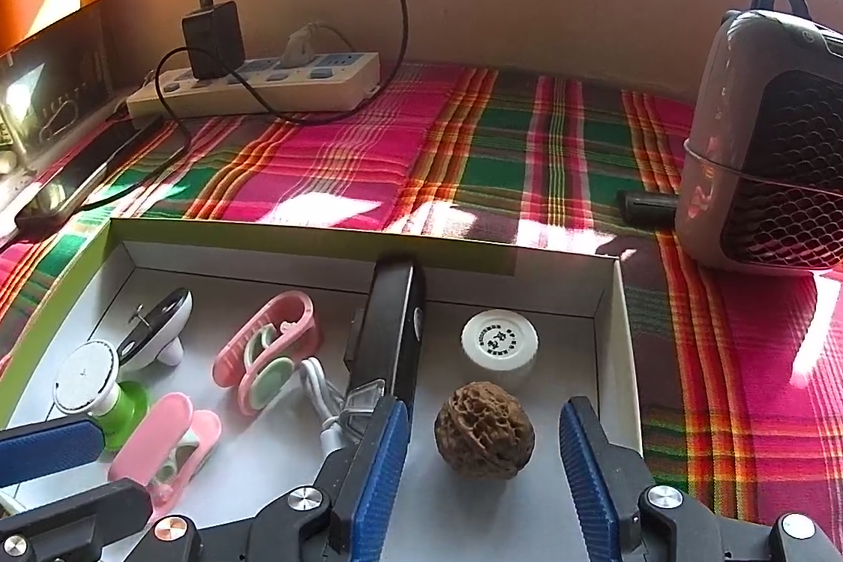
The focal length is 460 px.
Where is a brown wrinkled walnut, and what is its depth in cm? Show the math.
Position in the image: (484, 428)
Endpoints: (449, 399), (519, 469)
Size in the image = √((519 − 449)² + (469 − 399)²) = 99 px
Physical size ≈ 3.0 cm
Distance from the camera = focal length × physical size / size in the image = 460 × 3.0 / 99 = 13.9 cm
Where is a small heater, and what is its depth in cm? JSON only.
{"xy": [801, 110], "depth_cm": 14.5}
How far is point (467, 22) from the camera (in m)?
0.371
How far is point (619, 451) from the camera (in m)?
0.093
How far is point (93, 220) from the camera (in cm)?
23.2
